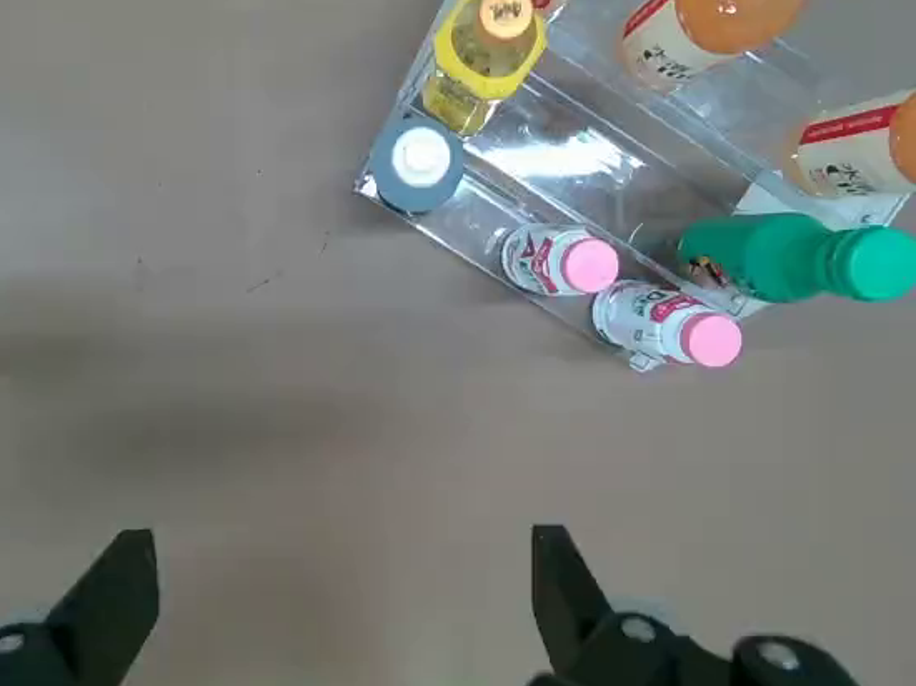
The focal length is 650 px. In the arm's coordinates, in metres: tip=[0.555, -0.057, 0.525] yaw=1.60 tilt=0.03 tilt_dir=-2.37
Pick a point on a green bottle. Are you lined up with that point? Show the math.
Green bottle: pixel (780, 257)
Going straight down, the gripper lands at: (387, 310)
Gap right in the image ~ 0.271 m
Gap up in the image ~ 0.058 m
Image right, in the arm's axes = (cos(yaw), sin(yaw)) = (cos(1.60), sin(1.60)) = (-0.029, 1.000)
Image up, in the arm's axes = (-sin(yaw), cos(yaw)) = (-1.000, -0.029)
Move = gap right * image right + gap up * image up = 0.271 * (-0.029, 1.000) + 0.058 * (-1.000, -0.029) = (-0.066, 0.269) m
New position = tip + move = (0.555, -0.057) + (-0.066, 0.269) = (0.489, 0.212) m
Length of the move = sqrt((-0.066)**2 + 0.269**2) = 0.277 m
Lined up (within 0.02 m)? 0.277 >= 0.02, so no
